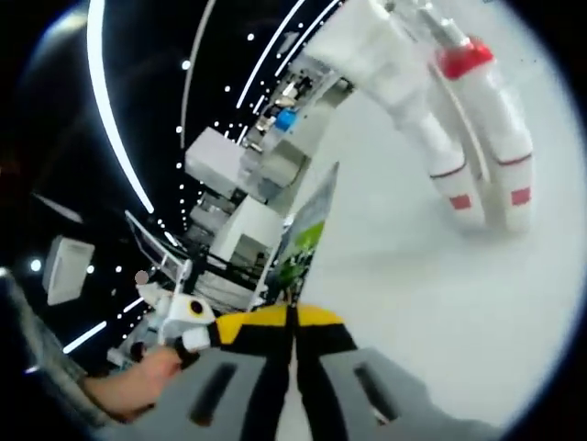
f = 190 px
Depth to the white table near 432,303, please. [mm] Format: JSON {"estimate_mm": 115}
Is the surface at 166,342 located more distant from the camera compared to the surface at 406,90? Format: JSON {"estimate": true}
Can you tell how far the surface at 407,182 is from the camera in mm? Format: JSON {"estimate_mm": 211}
